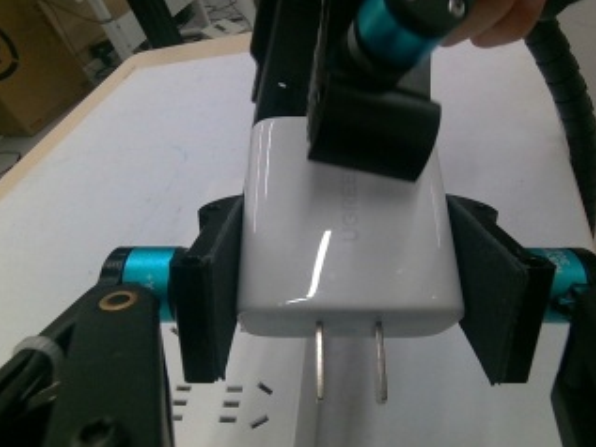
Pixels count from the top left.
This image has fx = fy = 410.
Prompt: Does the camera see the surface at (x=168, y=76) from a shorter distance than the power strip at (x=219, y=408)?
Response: No.

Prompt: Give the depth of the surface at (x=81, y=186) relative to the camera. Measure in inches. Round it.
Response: Approximately 16 in.

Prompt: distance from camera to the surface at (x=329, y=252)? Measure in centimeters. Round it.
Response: Approximately 9 cm.

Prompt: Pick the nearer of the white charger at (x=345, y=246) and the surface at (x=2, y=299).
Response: The white charger at (x=345, y=246).

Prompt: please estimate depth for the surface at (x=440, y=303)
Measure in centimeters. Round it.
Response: Approximately 8 cm.

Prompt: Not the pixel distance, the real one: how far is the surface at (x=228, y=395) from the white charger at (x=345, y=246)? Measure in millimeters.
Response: Approximately 123 mm.

